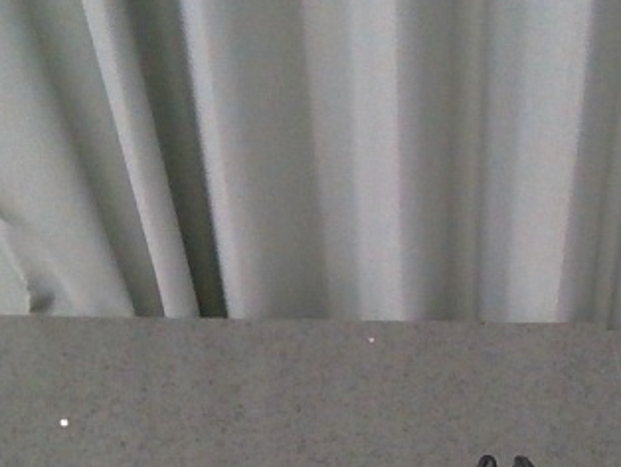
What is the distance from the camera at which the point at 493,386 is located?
1.904 ft

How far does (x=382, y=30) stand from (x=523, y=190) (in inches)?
6.74

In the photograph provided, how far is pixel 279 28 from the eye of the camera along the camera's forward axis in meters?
0.618

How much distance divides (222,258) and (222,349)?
0.260ft

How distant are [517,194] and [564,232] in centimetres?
5.0

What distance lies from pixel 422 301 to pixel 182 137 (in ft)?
0.802

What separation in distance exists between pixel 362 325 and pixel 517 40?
0.264 m

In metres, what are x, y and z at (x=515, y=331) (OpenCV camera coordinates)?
(0.174, 0.083, 0.651)

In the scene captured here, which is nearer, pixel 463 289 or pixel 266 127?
pixel 266 127

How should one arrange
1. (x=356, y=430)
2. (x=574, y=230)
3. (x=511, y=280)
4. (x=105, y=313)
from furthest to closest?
(x=105, y=313)
(x=511, y=280)
(x=574, y=230)
(x=356, y=430)

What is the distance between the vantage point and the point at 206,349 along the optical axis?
0.659 metres

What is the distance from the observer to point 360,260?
69.3 centimetres

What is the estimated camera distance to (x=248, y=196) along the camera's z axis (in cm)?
65.6

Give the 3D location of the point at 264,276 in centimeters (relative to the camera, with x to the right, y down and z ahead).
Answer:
(-3.9, 3.8, 69.7)

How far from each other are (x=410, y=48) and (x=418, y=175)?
0.102 metres

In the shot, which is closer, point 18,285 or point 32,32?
point 32,32

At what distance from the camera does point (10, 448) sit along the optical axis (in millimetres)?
563

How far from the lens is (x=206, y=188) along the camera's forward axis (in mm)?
691

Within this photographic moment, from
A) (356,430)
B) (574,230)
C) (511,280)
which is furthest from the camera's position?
(511,280)

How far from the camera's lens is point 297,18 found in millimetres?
621

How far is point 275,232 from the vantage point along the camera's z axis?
2.248 feet

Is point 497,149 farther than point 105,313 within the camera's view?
No

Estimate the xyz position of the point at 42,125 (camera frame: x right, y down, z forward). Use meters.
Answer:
(-0.203, -0.081, 0.646)
